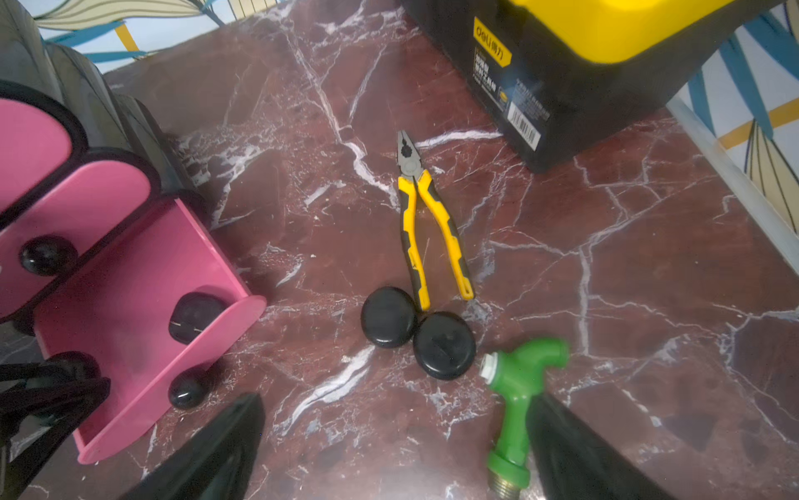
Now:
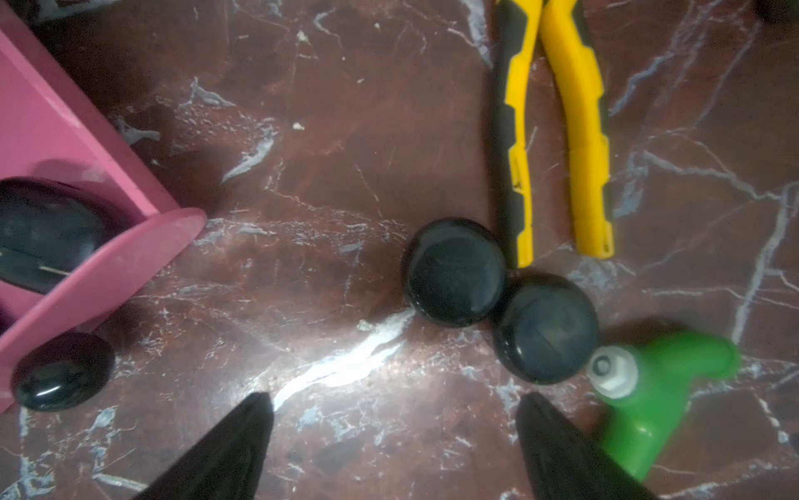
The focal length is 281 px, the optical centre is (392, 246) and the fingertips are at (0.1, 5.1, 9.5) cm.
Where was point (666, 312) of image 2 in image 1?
[530, 330]
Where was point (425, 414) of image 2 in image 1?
[385, 419]
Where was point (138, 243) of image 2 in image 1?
[234, 313]
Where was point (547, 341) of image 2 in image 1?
[440, 349]
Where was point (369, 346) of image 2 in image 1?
[348, 372]
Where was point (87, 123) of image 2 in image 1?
[224, 260]
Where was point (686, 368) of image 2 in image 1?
[534, 359]
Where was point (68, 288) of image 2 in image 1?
[200, 338]
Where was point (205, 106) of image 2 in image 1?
[272, 253]
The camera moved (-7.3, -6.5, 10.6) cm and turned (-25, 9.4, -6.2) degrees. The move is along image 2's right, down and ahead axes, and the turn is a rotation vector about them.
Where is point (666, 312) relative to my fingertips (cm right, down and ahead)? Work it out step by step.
Match in image 1: (530, 330)
Lens distortion: small
Without the rotation = (530, 330) rotated by (25, -9.4, 6.2) degrees = (470, 214)
Shift in x = 470 - 666 = -196 px
Pixels from centre = 470 - 392 = 78 px
Depth = (focal length * move right - pixels from centre * move ahead) / shift = (281 * (-7.3) - 78 * 10.6) / (-196) = (-2051.3 - 826.8) / (-196) = -2878.1 / (-196) = 14.7 cm
Right of the camera: about 14.4 cm
Down from the camera: about 3.2 cm
From the fingertips = (right, down, depth) - fingertips = (14.4, 3.2, 14.7) - (0.1, 5.1, 9.5) = (14.3, -1.9, 5.2) cm
If I closed now, would that point be between the fingertips? no
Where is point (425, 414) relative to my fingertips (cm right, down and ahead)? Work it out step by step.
Match in image 1: (385, 419)
Lens distortion: small
Without the rotation = (385, 419) rotated by (25, -9.4, 6.2) degrees = (332, 277)
Shift in y = 277 - 414 = -137 px
Pixels from centre = 277 - 246 = 31 px
Depth = (focal length * move down - pixels from centre * move ahead) / shift = (281 * (-6.5) - 31 * 10.6) / (-137) = (-1826.5 - 328.6) / (-137) = -2155.1 / (-137) = 15.7 cm
Right of the camera: about 1.9 cm
Down from the camera: about 8.7 cm
From the fingertips = (right, down, depth) - fingertips = (1.9, 8.7, 15.7) - (0.1, 5.1, 9.5) = (1.8, 3.6, 6.2) cm
If I closed now, would that point be between the fingertips? no
